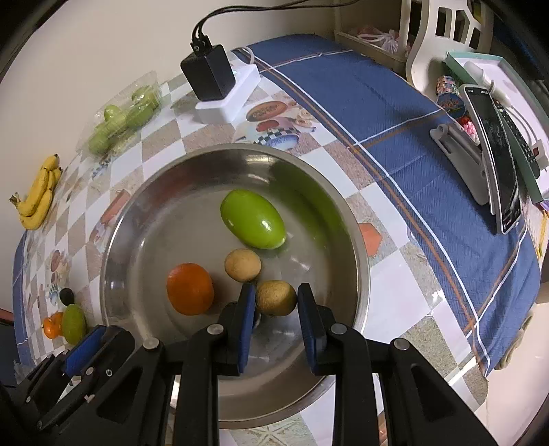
- I need the width of the green fruit seen at 250,217. A rough figure will do.
- 3 centimeters.
- How much does the green fruit seen at 250,217 measure along its longest side? A rough figure will do.
- 6 centimeters.
- Which object, the steel bowl or the green fruit seen at 250,217, has more distance to the camera?
- The steel bowl.
